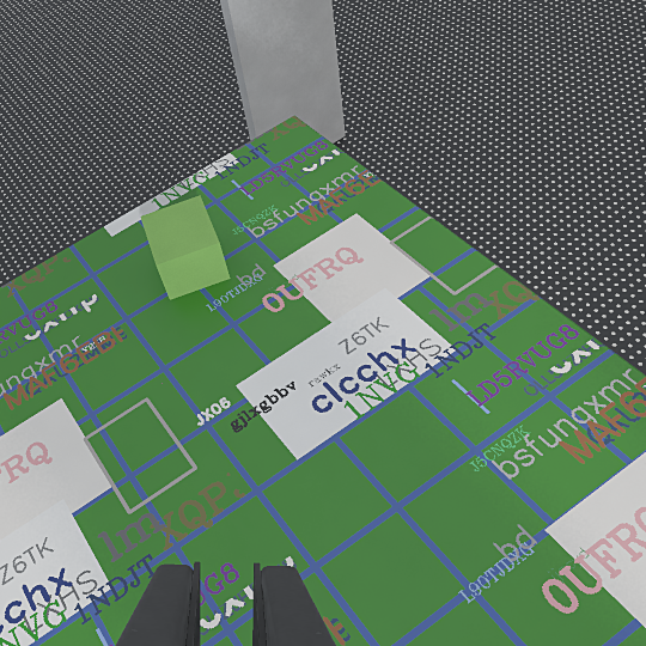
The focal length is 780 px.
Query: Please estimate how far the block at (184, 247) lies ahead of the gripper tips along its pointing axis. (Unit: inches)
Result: 11.6
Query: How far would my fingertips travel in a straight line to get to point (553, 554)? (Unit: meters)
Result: 0.227
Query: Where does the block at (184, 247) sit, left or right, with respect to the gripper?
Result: left
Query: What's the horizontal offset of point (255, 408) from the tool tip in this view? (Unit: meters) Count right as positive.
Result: +0.012
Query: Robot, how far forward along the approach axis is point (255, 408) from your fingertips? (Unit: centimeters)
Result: 25.0
